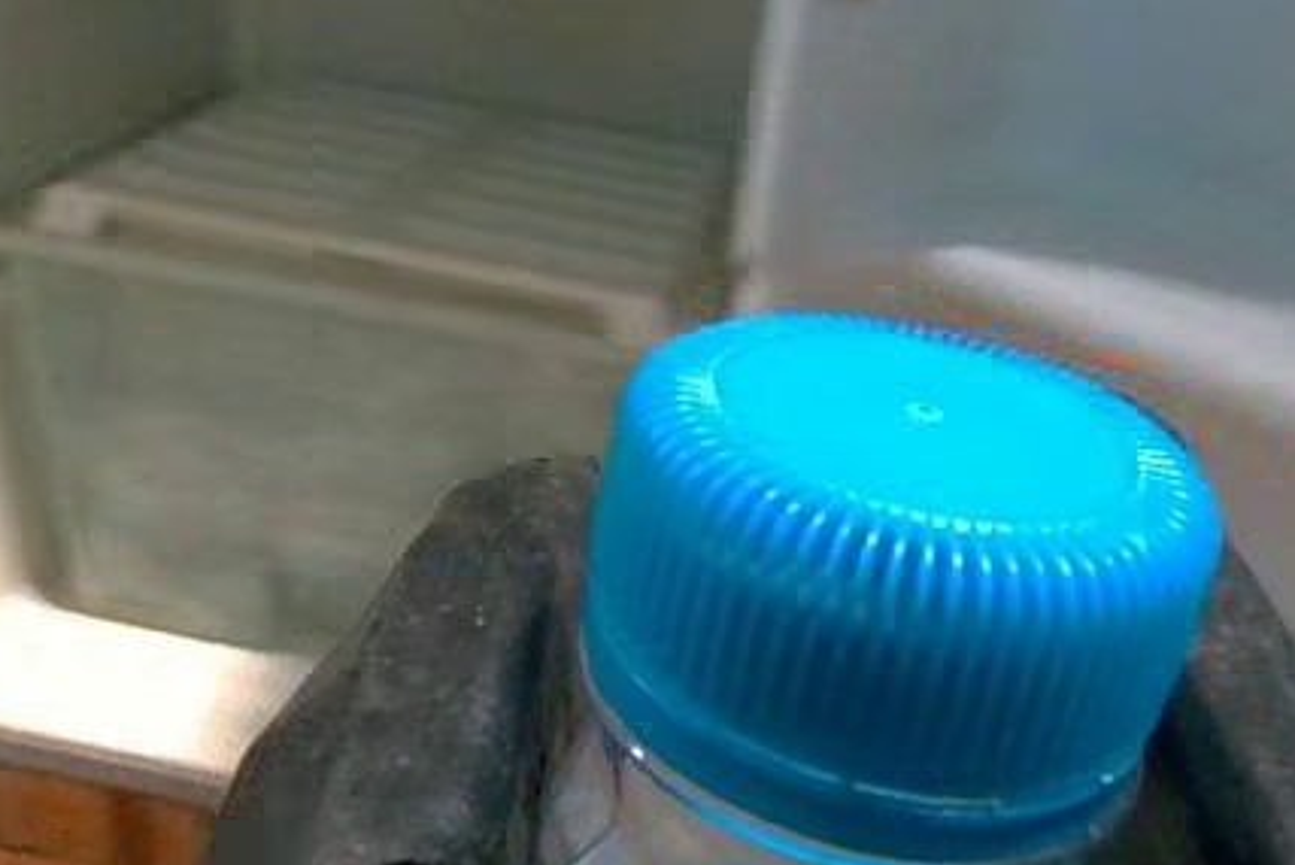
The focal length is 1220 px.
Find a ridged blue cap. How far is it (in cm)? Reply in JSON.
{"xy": [899, 575], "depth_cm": 5.6}
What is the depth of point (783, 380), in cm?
6.9
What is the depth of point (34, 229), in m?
0.559
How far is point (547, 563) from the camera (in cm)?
7.3
